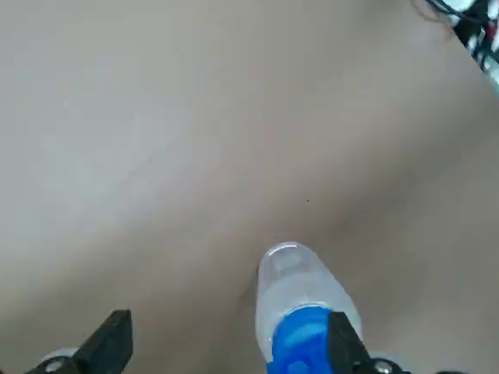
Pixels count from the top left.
Please state the horizontal and vertical adjustment that aligns the gripper's axis with the blue cap. (in mm)
=> right: 43 mm / down: 70 mm
29 mm forward along the gripper axis — would that still leave it short of the blue cap? True or false?
=> true
